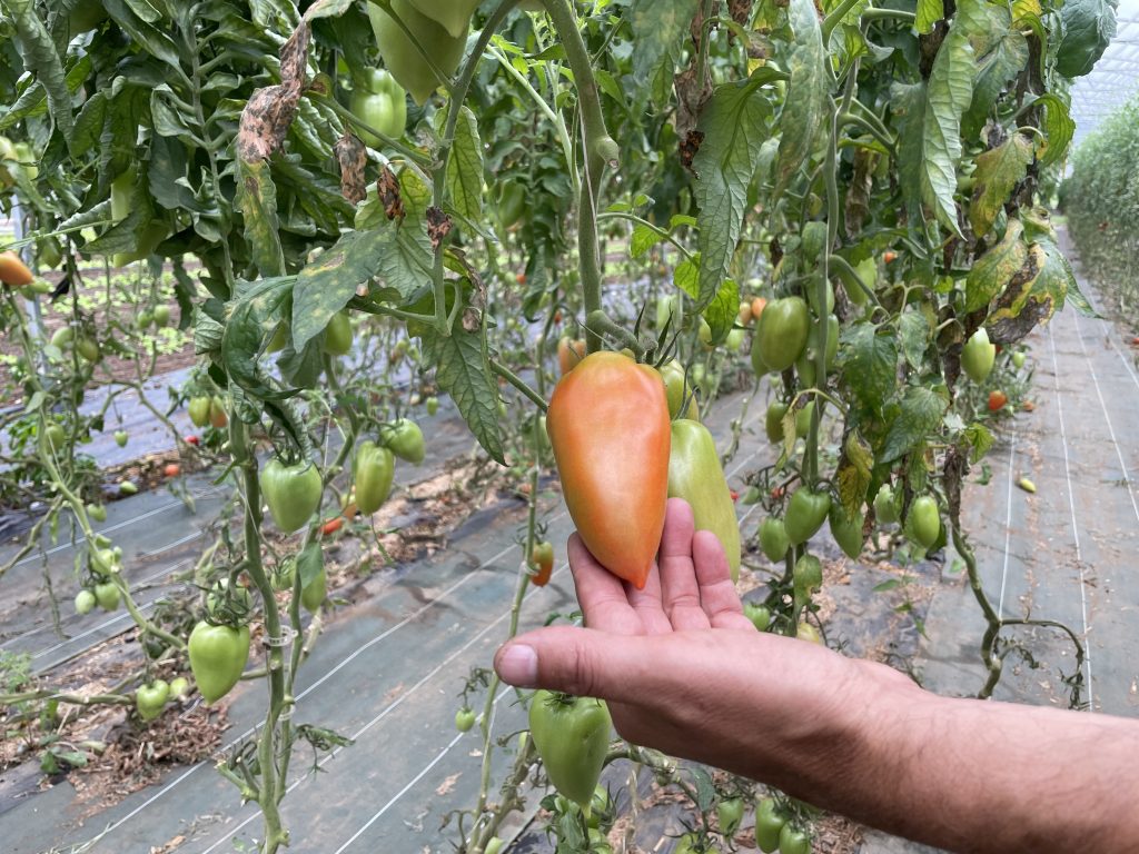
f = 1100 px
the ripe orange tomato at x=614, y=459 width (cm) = 6.8
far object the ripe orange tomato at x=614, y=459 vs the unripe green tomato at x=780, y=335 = unripe green tomato
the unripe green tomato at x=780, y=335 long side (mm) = 83
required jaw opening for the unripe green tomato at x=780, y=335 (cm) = 5.0
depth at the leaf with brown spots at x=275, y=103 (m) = 0.578
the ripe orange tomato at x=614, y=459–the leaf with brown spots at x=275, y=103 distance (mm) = 272
